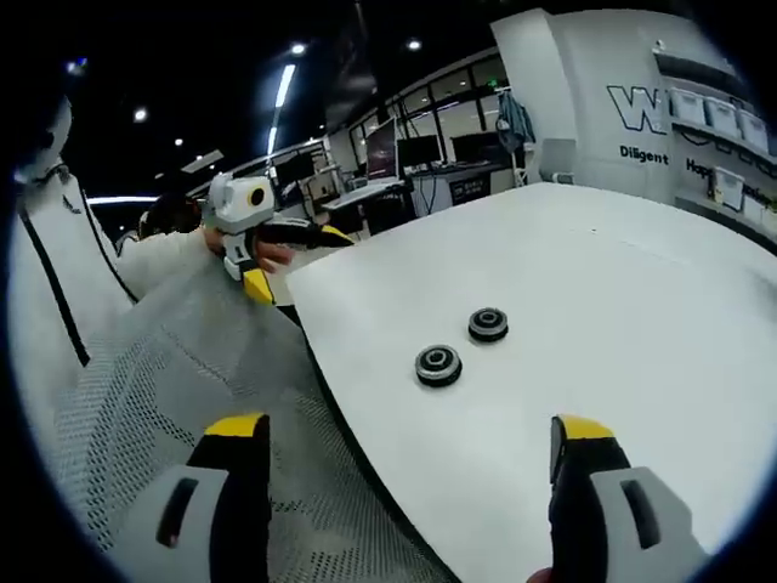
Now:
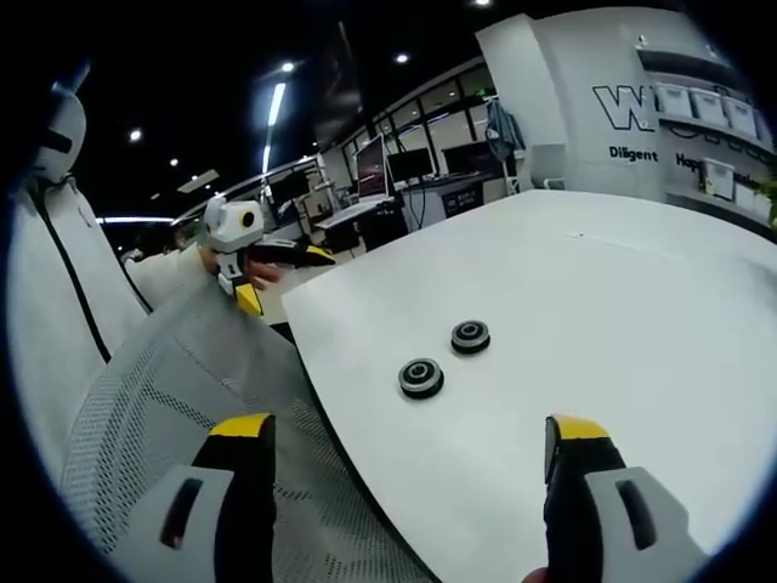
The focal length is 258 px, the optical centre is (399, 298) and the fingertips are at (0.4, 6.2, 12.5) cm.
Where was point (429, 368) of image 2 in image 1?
[447, 355]
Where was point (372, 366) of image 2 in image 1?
[385, 351]
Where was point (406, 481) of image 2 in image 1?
[421, 470]
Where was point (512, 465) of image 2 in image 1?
[525, 458]
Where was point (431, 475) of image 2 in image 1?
[447, 465]
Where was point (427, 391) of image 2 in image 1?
[444, 380]
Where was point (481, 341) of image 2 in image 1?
[500, 330]
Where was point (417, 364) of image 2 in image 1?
[435, 351]
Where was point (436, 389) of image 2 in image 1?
[454, 377]
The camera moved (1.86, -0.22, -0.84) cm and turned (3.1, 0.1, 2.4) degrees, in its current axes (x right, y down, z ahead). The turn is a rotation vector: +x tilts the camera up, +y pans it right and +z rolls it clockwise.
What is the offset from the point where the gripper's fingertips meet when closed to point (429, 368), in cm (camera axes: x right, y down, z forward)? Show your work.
Same point in image 1: (447, 355)
Lens distortion: small
Corrected for the turn = (447, 355) rotated by (-3.1, -0.1, -2.4) degrees = (450, 368)
Disparity in x = 450 - 429 = 21 px
Pixels from centre = 450 - 399 = 51 px
Depth = (focal length · move right - pixels from centre · move ahead) / disparity = (258 · 1.86 - 51 · (-0.84)) / 21 = (479.88 - (-42.84)) / 21 = 522.72 / 21 = 24.9 cm
Right of the camera ≈ 3.0 cm
Down from the camera ≈ 7.0 cm
From the fingertips = (right, down, depth) - fingertips = (3.0, 7.0, 24.9) - (0.4, 6.2, 12.5) = (2.6, 0.8, 12.4) cm
Between the fingers? no
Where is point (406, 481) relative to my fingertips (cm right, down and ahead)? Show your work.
Same point in image 1: (421, 470)
Lens distortion: too large to triangulate
Depth by eye ≈ 16.3 cm
Right of the camera ≈ 0.5 cm
Down from the camera ≈ 14.2 cm
From the fingertips = (right, down, depth) - fingertips = (0.5, 14.2, 16.3) - (0.4, 6.2, 12.5) = (0.1, 8.0, 3.8) cm
Between the fingers? no
